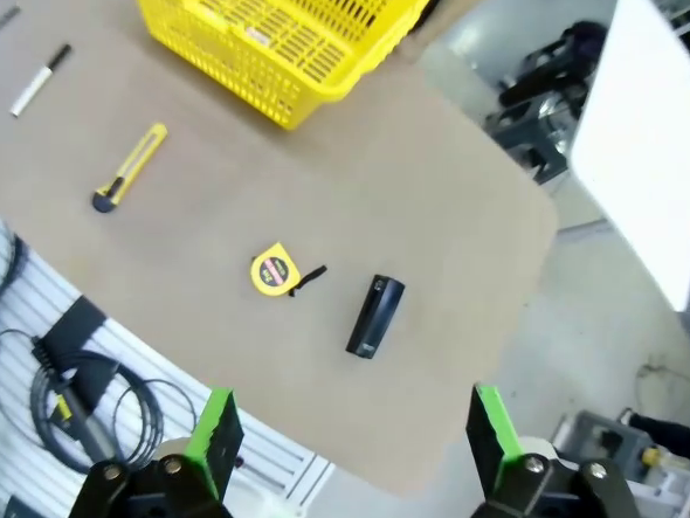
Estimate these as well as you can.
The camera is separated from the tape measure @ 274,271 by 0.550 m.
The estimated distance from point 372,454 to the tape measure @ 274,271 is 0.303 m.
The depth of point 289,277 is 0.555 m.
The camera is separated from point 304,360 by 0.567 m.
